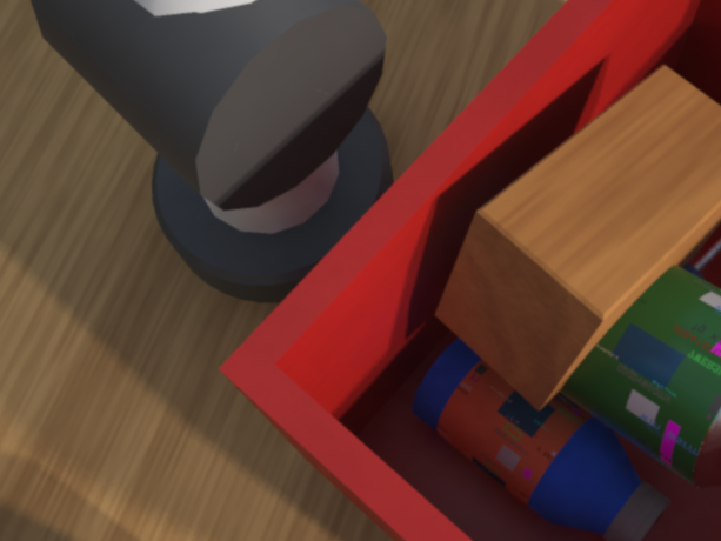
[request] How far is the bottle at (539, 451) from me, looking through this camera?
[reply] 38.3cm
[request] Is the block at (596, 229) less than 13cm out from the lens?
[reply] no
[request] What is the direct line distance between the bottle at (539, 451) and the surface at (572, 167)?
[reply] 12.9cm
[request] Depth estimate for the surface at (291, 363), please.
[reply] 30.9cm
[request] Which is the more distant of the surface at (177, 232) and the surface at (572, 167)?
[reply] the surface at (177, 232)
